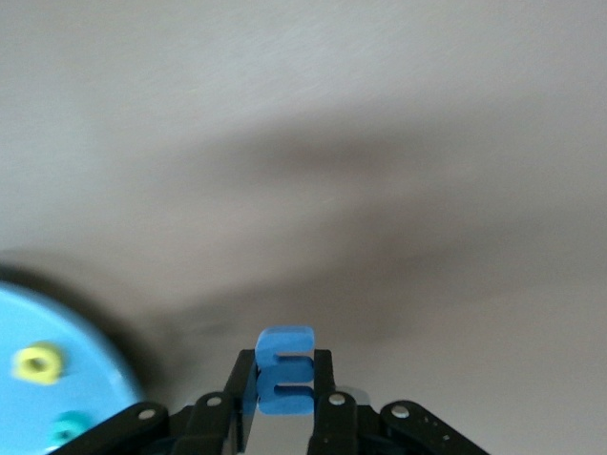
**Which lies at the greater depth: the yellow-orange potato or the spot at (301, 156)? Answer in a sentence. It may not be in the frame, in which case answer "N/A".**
N/A

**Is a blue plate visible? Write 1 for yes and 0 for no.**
1

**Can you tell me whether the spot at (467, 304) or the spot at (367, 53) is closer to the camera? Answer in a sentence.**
In the comparison between the spot at (467, 304) and the spot at (367, 53), the closer to the camera is the spot at (367, 53).

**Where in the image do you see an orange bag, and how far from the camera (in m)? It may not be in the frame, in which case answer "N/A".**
N/A

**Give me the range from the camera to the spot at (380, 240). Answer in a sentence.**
The camera sees the spot at (380, 240) at a depth of 0.203m.

